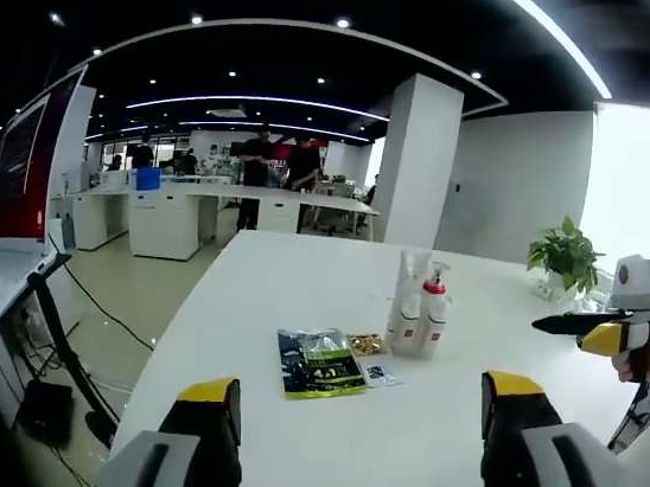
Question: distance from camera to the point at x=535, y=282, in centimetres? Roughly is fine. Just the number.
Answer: 96

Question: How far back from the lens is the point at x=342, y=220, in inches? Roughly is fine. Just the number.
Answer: 146

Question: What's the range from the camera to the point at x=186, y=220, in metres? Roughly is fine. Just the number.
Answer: 2.30

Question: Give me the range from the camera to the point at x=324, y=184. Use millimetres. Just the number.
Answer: 3525

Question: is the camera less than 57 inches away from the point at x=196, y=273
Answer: No.

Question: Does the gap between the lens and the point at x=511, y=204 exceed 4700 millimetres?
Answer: No.

